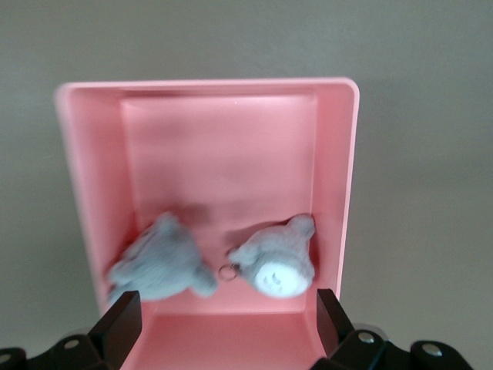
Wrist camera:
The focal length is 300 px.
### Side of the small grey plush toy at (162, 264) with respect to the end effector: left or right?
left

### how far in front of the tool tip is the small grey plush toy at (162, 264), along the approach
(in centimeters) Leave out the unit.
15.1

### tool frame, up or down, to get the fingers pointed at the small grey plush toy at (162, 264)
down

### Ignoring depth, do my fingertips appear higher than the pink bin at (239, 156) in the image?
no

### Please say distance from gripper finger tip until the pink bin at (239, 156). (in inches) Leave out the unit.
8.2

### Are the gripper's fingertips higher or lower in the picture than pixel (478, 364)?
higher

